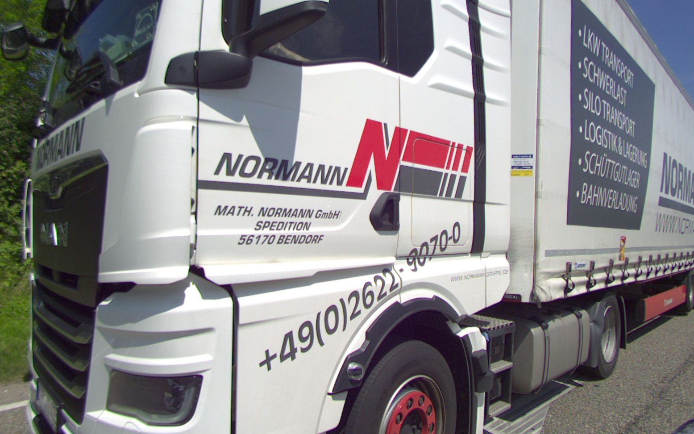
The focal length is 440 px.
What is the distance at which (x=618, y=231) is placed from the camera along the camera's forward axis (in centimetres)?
473

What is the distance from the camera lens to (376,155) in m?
1.89

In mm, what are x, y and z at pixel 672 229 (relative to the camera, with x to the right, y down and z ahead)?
(4651, 180, 6781)

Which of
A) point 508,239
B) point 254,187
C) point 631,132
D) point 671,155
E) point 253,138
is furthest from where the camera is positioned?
point 671,155

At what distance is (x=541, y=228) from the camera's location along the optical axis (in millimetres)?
3535

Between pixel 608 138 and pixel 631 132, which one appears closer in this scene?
pixel 608 138

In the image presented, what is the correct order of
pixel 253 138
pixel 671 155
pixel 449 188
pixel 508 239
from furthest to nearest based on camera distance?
pixel 671 155 → pixel 508 239 → pixel 449 188 → pixel 253 138

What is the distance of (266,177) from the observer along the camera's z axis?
1.98 metres

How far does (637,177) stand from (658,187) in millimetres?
1014

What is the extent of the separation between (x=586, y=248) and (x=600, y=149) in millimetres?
863

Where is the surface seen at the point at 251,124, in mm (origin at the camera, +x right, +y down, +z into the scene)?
(-393, -362, 1788)

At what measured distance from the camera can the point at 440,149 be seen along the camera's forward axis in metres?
2.63

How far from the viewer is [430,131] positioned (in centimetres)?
250

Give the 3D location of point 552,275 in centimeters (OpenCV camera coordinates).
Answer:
(158, 44, 357)

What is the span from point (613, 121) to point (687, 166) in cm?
423

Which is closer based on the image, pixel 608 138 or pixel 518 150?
pixel 518 150

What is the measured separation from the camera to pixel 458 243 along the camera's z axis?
2778mm

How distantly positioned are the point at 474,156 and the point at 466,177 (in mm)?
180

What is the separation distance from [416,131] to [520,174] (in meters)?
1.29

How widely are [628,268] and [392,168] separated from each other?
174 inches

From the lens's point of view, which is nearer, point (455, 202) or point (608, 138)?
point (455, 202)

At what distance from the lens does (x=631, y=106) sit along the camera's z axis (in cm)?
497

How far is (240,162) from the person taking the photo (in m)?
1.86
